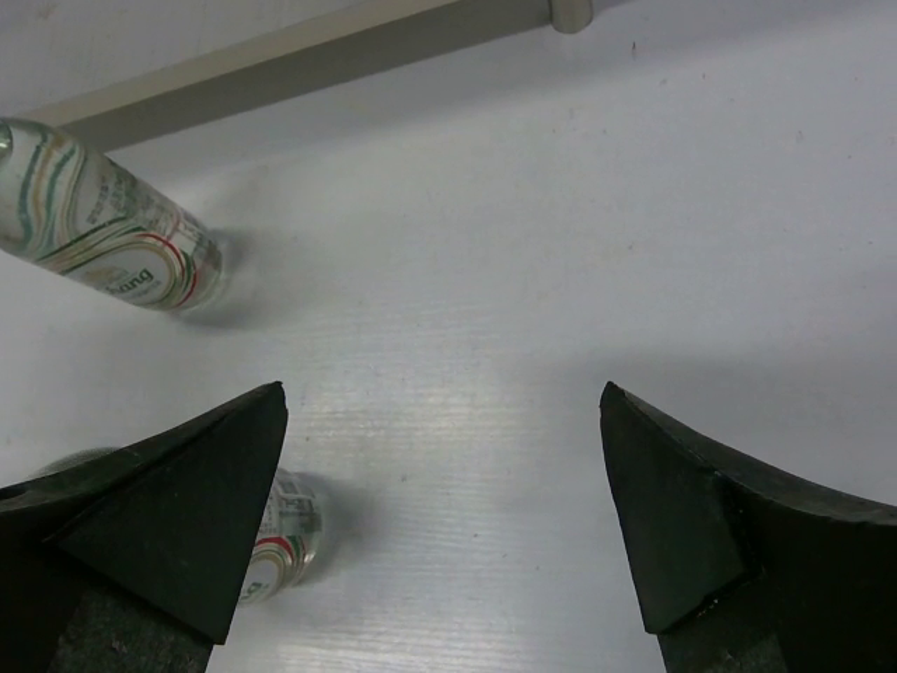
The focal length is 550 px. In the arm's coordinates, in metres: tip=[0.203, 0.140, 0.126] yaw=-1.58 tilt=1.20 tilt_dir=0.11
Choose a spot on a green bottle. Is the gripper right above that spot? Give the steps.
Green bottle: pixel (79, 218)
Where the gripper would land: (532, 448)
Error right in the image ≈ -0.180 m
Error up in the image ≈ 0.096 m
Image right, in the arm's axes = (cos(yaw), sin(yaw)) = (cos(-1.58), sin(-1.58)) = (-0.009, -1.000)
Image up, in the arm's axes = (-sin(yaw), cos(yaw)) = (1.000, -0.009)
Move = error right × image right + error up × image up = -0.180 × (-0.009, -1.000) + 0.096 × (1.000, -0.009) = (0.098, 0.179) m
Target = tip + move = (0.203, 0.140) + (0.098, 0.179) = (0.301, 0.319) m
Length of the move = √(0.098² + 0.179²) = 0.204 m
Lined up (within 0.02 m)? 0.204 ≥ 0.02, so no
